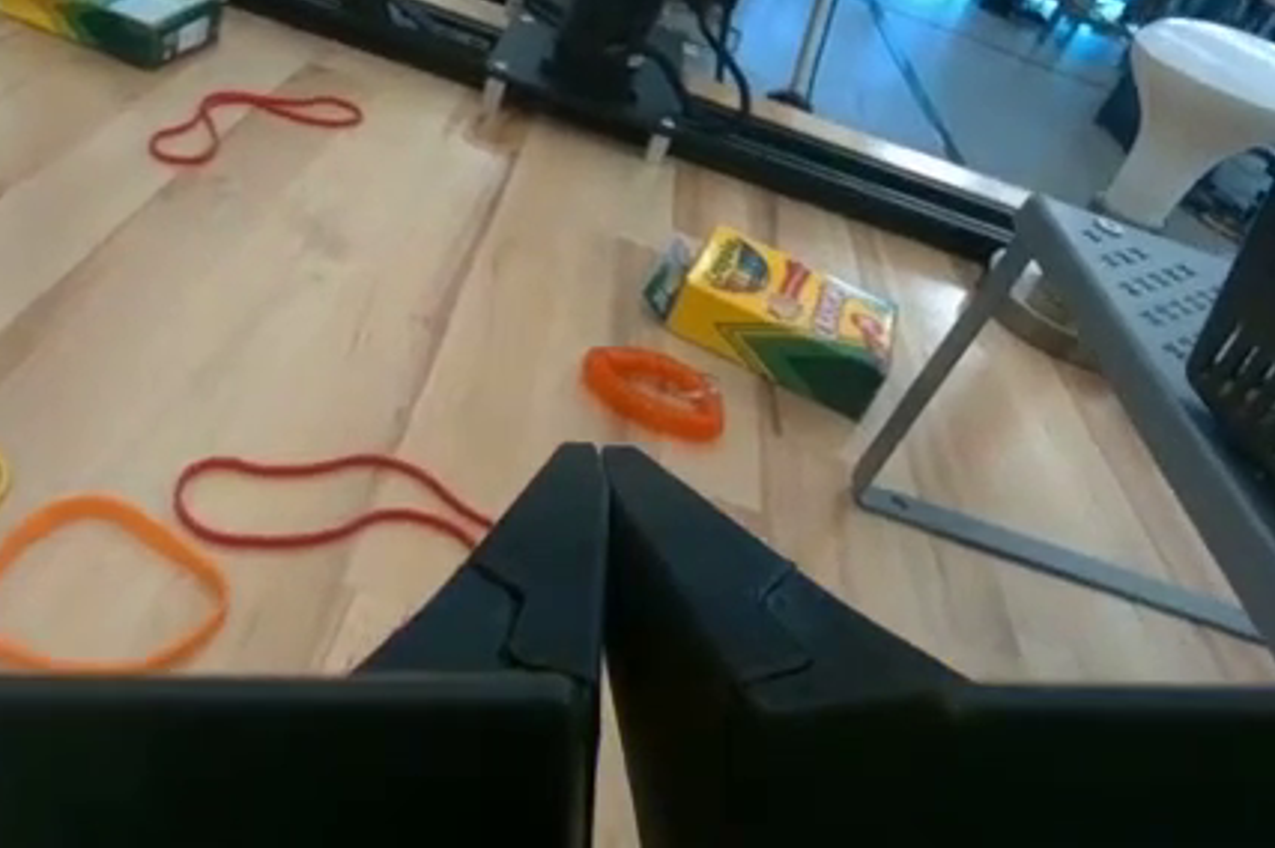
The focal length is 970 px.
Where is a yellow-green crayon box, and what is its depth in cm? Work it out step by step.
Pixel: (777, 315)
Opposite edges: (659, 263), (887, 367)
Size in pixels = √((887 − 659)² + (367 − 263)²) = 251 px
True size ≈ 11.4 cm
Depth = focal length × true size / size in pixels = 970 × 11.4 / 251 = 44.1 cm
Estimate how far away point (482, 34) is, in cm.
64.1
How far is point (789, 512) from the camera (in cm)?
36.7
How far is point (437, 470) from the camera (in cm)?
33.0
